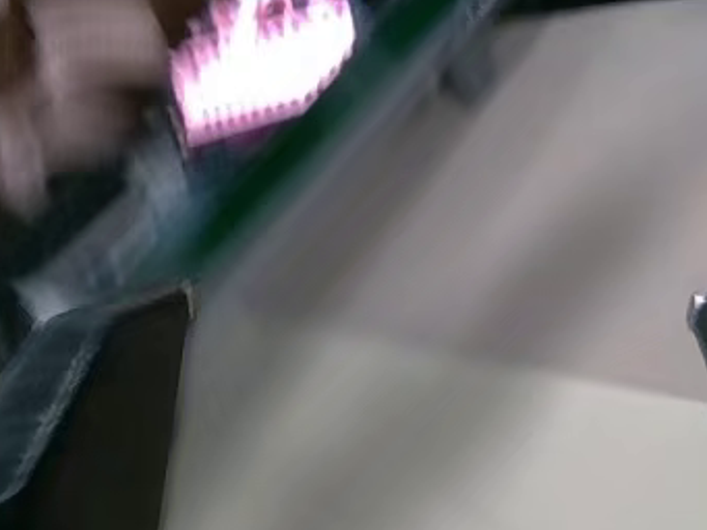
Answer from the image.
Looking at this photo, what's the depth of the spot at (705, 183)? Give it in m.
0.425
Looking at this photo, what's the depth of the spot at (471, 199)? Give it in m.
0.518
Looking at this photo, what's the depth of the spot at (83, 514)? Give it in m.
0.067
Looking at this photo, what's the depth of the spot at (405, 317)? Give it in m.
0.449
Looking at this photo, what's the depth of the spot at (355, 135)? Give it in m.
0.539
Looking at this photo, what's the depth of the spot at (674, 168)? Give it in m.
0.446
